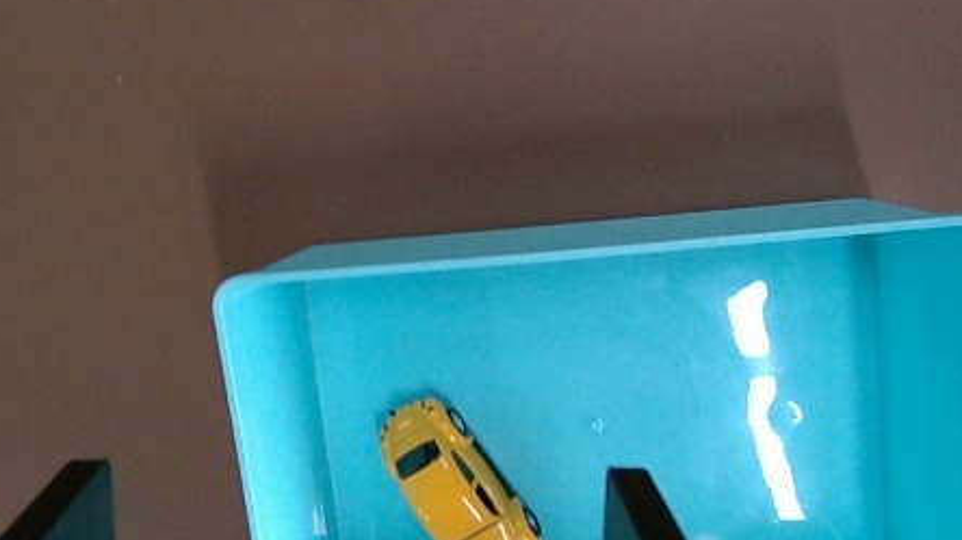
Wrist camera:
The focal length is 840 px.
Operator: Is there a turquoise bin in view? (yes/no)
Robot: yes
